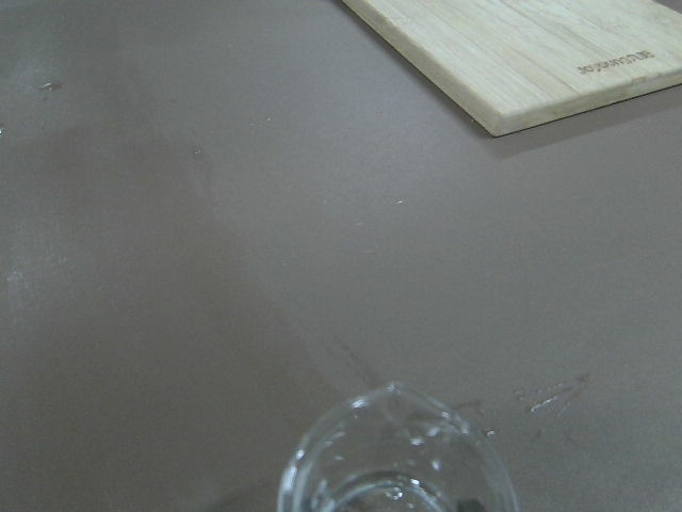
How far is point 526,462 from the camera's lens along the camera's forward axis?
18.4cm

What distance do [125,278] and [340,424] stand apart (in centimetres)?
12.6

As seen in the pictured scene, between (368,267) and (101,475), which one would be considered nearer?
(101,475)

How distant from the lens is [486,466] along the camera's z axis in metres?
0.182

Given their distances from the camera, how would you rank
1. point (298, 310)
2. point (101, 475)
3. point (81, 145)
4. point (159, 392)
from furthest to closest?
point (81, 145) > point (298, 310) > point (159, 392) > point (101, 475)

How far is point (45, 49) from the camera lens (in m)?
0.390

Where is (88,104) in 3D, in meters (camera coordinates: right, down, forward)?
(-0.174, -0.103, 0.338)

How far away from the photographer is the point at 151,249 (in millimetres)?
251

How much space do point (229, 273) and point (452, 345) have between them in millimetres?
111

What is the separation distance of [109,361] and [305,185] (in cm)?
13.9

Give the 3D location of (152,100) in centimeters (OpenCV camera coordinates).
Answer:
(-13.2, -10.7, 34.3)

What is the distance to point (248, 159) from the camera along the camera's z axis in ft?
0.989

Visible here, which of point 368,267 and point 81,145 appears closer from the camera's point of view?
point 368,267

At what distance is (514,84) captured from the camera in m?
0.333

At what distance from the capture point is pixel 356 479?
17.8 cm

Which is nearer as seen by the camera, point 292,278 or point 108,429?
point 108,429

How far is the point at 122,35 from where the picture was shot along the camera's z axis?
1.337 ft

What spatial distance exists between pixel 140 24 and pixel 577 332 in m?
0.416

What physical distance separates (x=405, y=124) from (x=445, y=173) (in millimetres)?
55

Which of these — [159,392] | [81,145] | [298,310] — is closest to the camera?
[159,392]

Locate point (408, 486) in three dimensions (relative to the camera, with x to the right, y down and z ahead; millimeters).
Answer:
(24, 83, 176)

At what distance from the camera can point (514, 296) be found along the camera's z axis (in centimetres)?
23.6

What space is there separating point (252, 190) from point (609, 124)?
24.4cm
